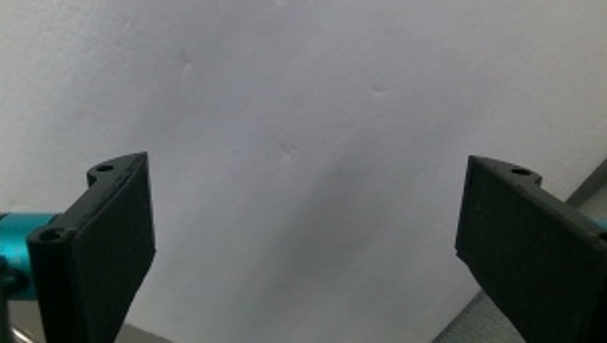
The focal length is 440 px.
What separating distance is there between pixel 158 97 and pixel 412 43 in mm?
84

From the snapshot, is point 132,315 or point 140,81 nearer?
point 140,81

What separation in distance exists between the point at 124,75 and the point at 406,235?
0.362 feet

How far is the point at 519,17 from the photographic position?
0.444ft

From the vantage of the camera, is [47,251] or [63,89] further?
[63,89]

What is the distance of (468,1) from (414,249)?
0.268 feet

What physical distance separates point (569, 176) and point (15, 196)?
0.19 metres

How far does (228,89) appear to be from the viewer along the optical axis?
14.2 cm

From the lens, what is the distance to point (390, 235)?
155 mm

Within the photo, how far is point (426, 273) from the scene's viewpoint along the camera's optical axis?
15.8 centimetres

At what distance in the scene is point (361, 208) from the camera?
0.15 metres

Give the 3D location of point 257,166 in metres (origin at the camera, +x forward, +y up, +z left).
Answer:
(0.149, 0.002, 0.016)

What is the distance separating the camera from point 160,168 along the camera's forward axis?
5.89 inches

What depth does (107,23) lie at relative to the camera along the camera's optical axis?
137mm

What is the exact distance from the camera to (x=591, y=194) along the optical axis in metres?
0.20

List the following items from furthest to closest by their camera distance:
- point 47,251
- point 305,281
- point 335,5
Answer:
point 305,281 → point 335,5 → point 47,251

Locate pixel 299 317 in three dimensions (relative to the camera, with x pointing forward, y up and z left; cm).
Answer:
(16.4, -5.4, 0.2)

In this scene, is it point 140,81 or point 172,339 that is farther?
point 172,339

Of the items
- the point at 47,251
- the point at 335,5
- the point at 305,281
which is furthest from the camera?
the point at 305,281

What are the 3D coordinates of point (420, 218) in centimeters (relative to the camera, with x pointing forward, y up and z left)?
(15.3, -1.6, -3.9)

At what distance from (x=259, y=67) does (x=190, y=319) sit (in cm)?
9.8

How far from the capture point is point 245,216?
6.06 inches

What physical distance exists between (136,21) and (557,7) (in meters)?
0.13
